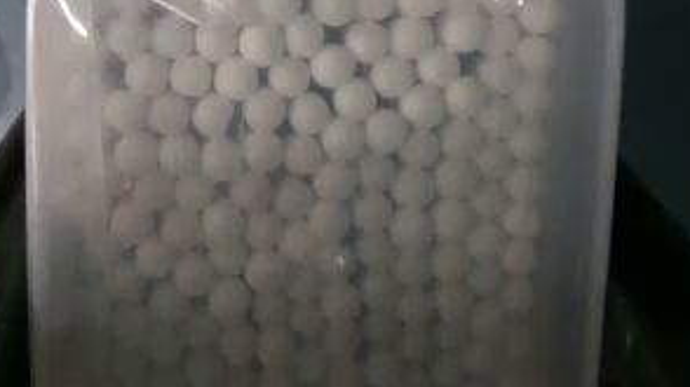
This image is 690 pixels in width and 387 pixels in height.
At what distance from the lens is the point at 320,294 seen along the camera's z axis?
9.1cm

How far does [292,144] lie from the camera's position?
3.42 inches

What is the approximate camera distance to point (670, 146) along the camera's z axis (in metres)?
0.24

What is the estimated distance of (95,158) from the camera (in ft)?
0.27

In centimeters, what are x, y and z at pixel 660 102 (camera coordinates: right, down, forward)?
(9.2, -2.8, 24.3)

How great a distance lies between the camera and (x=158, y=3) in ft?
0.27

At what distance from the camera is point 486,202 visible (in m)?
0.09

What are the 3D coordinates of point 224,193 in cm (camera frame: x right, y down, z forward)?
(-1.4, 0.0, 8.6)

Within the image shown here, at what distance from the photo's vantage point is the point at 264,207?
0.09 meters

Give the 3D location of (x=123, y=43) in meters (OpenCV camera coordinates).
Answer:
(-0.024, -0.016, 0.081)

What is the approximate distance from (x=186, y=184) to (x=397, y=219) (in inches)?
0.96

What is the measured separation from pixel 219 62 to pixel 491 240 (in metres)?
0.04

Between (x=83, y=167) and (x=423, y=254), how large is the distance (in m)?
0.04

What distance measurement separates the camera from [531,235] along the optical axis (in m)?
0.09

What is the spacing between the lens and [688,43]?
9.65 inches
